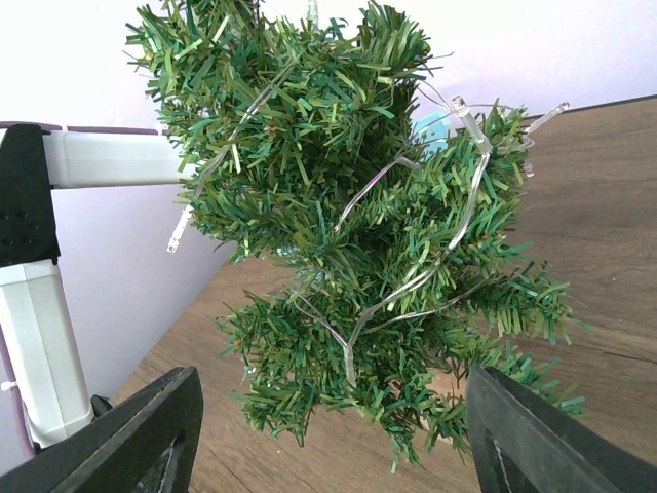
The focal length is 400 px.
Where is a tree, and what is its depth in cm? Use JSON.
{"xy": [291, 117], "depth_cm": 15.8}
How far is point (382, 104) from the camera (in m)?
0.150
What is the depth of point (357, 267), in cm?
20.1
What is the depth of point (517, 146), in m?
0.159
